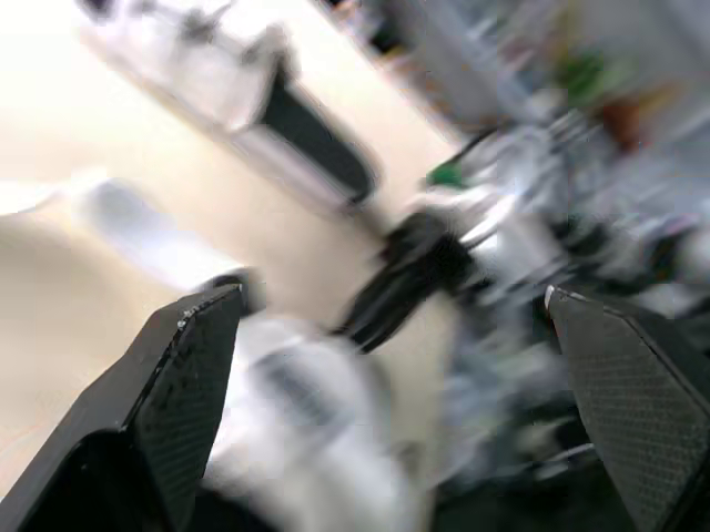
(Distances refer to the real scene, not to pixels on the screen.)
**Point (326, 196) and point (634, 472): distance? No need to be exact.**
~27cm

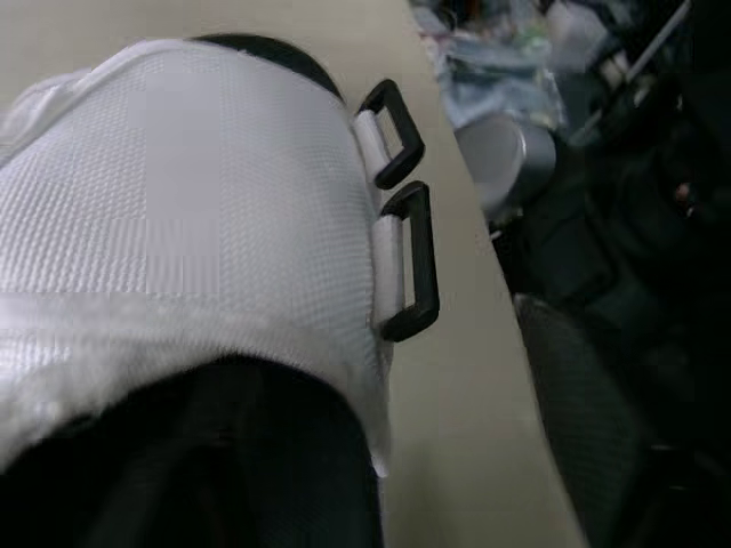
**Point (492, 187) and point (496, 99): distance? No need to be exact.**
~79cm

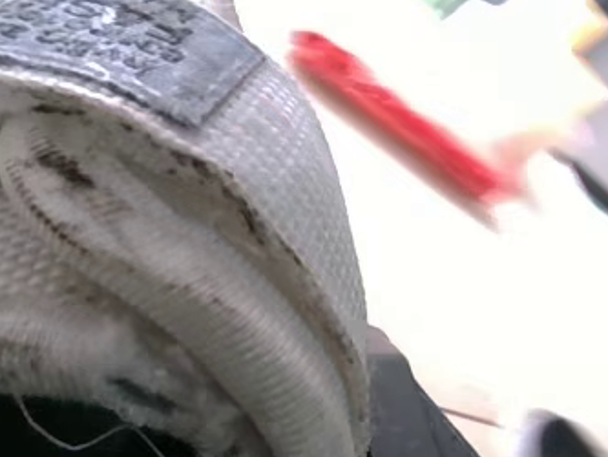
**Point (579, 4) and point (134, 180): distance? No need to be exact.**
~59cm

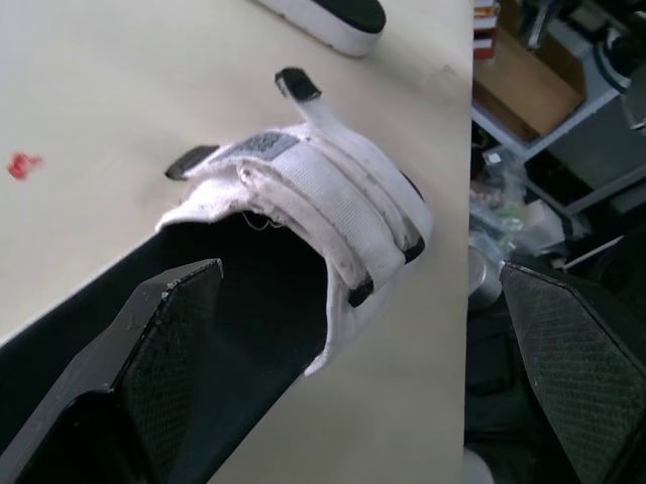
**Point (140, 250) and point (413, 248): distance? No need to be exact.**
~11cm

